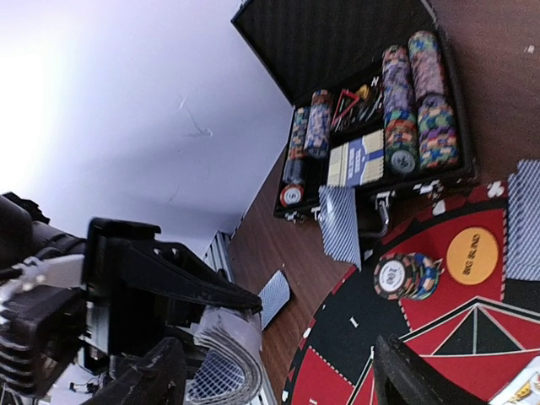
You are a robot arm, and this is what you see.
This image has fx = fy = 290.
How far forward, along the gripper's axis, is the black case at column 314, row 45 from the tips of the jaws, in inches?
=> Approx. 16.1 in.
What's the lateral misalignment of the black case relative to the jaws, in inches?
=> 2.5 in to the right to line up with the black case.
Estimate the vertical offset, in the end effector's frame, from the end-effector axis to the black case. (Unit: inches)
=> Roughly 5.9 in up.
